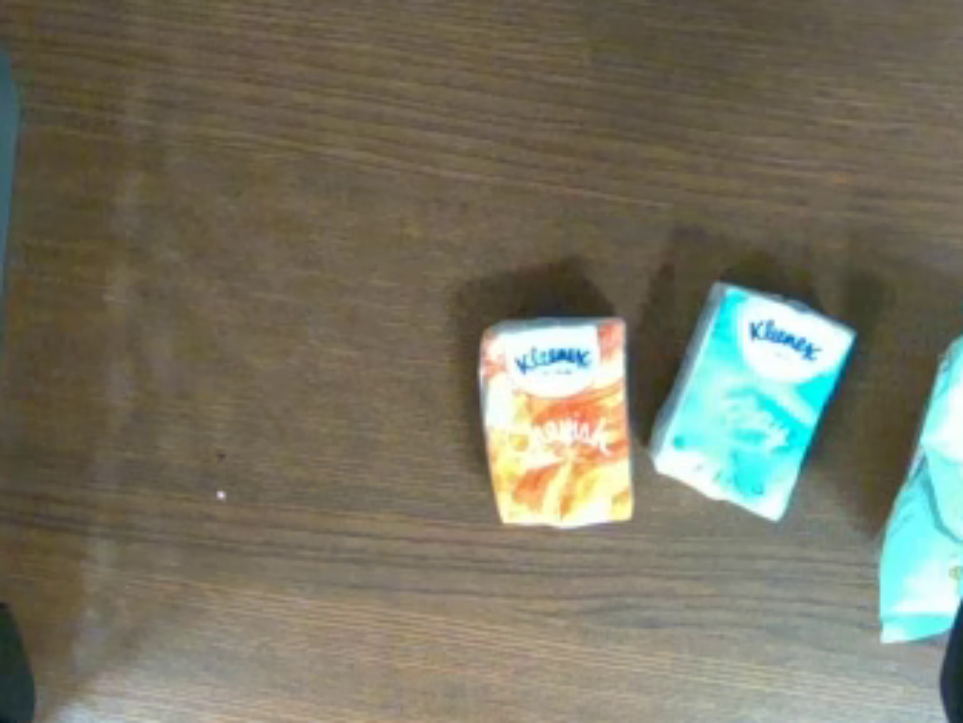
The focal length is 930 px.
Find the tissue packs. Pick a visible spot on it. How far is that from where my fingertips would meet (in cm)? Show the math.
Where the fingertips would meet: at (486, 650), depth ≈ 9.5 cm
Tissue packs: at (558, 424), depth ≈ 34.6 cm
Ahead = object depth − fingertip depth = 34.6 − 9.5 = 25.1 cm
Right of the fingertips ≈ 2.4 cm
Down from the fingertips ≈ 0.4 cm
Distance = √(ahead² + right² + down²) = √(25.1² + 2.4² + 0.4²) = 25.2 cm
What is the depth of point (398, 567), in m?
0.379
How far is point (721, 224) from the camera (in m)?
0.366
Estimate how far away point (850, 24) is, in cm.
36.0
